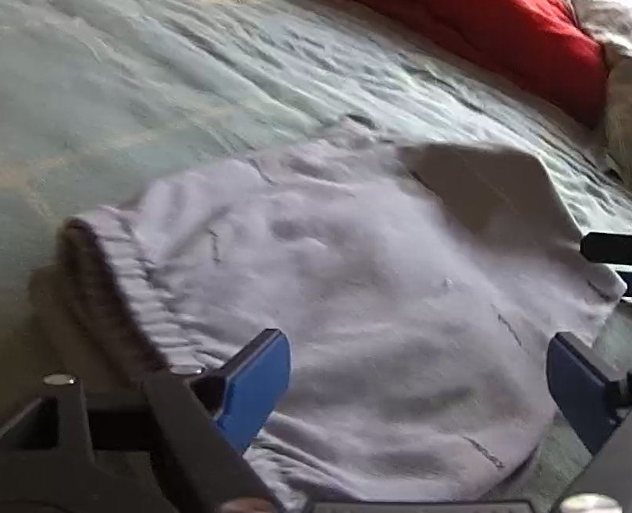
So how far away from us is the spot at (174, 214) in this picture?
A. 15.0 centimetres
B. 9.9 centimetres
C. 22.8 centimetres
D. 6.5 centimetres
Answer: C
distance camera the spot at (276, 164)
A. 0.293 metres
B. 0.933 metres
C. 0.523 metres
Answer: A
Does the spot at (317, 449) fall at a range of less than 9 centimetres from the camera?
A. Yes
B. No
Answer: B
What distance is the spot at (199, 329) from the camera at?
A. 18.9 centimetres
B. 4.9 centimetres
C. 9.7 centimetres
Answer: A
